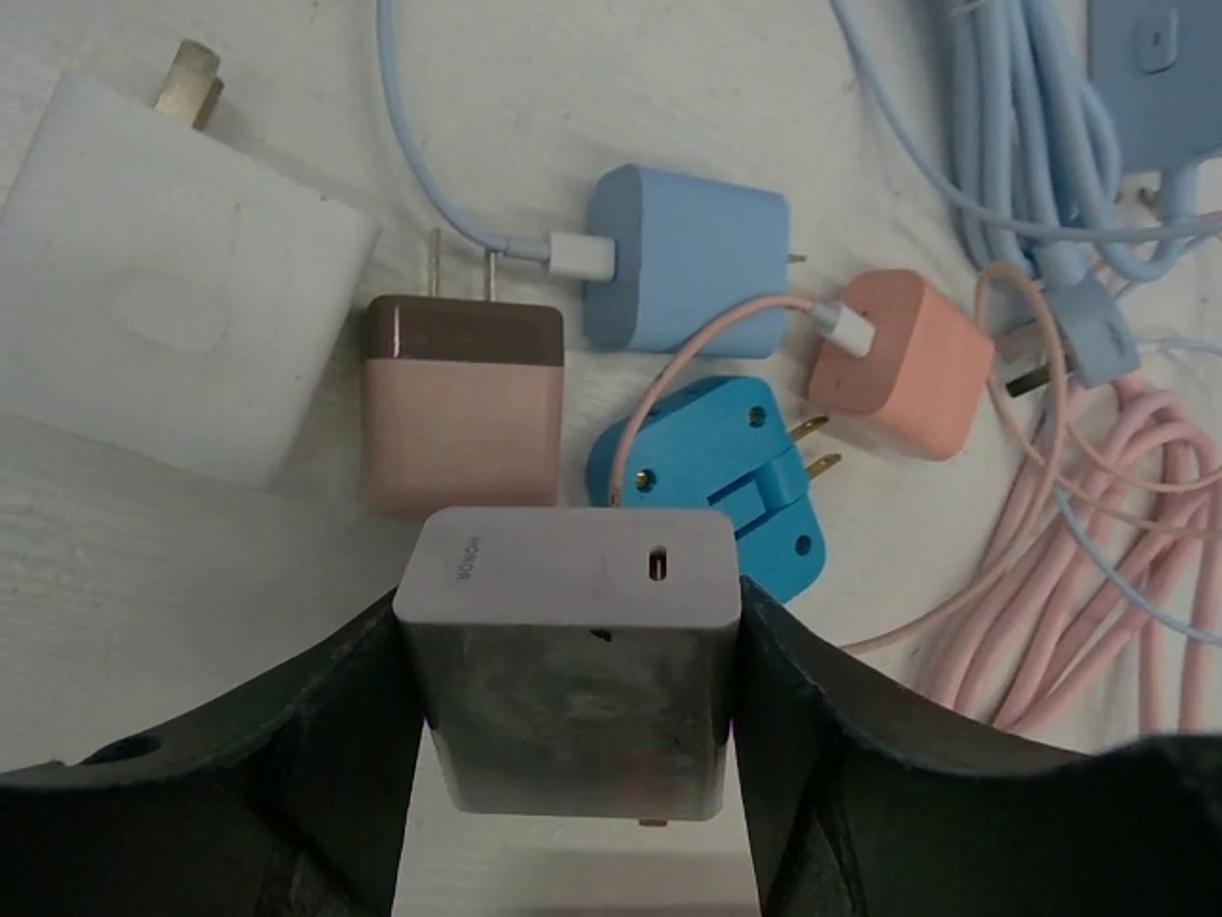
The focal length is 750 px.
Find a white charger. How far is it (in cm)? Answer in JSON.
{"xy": [180, 281], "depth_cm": 12.5}
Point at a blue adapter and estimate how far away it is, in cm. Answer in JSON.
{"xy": [715, 447], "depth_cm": 19.0}
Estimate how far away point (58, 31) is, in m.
0.14
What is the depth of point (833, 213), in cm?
21.7
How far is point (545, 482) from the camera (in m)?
0.16
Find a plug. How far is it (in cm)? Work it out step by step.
Pixel: (569, 631)
Endpoints: (414, 660), (730, 667)
Apparent size = sqrt((730 - 414)**2 + (667 - 660)**2) = 316 px
Physical size ~ 5.0 cm
Depth = focal length * physical size / apparent size = 750 * 5.0 / 316 = 11.9 cm
